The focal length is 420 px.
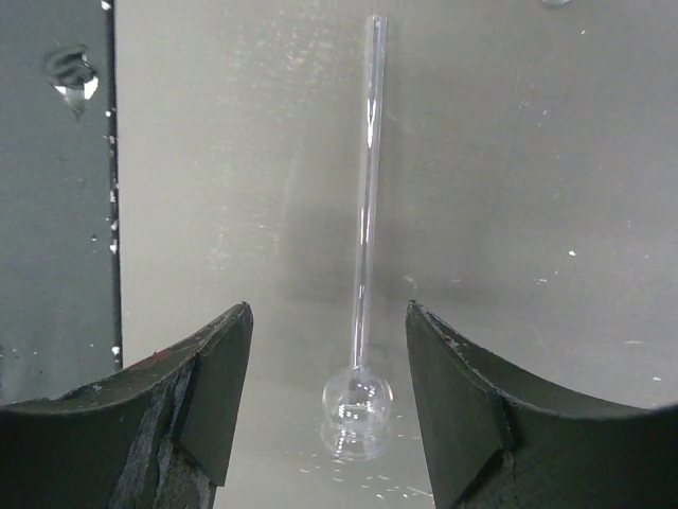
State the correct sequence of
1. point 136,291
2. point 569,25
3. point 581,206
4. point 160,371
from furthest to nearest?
point 136,291 > point 581,206 > point 569,25 > point 160,371

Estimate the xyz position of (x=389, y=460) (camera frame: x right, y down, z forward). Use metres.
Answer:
(0.026, 0.106, 0.216)

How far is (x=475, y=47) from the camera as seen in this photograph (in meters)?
0.147

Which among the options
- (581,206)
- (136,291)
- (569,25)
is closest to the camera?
(569,25)

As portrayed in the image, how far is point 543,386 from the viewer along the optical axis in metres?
0.079

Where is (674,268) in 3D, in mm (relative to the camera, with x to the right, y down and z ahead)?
(140, 4, 171)

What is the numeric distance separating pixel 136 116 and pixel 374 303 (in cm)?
12.4

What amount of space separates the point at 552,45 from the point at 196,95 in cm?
13.1

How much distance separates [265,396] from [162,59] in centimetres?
15.4

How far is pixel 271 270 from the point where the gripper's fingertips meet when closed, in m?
0.044

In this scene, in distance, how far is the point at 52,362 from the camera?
0.661 ft

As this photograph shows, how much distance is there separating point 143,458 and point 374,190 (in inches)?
4.95

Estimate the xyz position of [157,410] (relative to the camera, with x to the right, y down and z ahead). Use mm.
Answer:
(-31, 26, 71)

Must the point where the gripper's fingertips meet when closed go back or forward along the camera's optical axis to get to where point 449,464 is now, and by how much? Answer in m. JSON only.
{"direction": "back", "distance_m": 0.055}

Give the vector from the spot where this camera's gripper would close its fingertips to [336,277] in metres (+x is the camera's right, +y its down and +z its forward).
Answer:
(0.003, -0.012, 0.032)

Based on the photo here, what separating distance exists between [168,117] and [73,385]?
0.144 meters

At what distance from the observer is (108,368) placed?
20.3cm

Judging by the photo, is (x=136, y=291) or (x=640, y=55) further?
(x=136, y=291)

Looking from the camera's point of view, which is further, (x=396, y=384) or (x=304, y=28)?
(x=396, y=384)

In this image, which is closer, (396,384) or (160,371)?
(160,371)

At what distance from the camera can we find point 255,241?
17.7cm

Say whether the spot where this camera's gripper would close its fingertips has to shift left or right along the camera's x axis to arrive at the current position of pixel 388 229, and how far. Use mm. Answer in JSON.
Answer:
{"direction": "right", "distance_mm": 24}

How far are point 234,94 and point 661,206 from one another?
0.566 feet

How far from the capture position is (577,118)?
0.153 metres

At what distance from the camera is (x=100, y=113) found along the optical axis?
0.528 feet

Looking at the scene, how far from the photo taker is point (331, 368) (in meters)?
0.198

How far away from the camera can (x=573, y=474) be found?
5.2cm
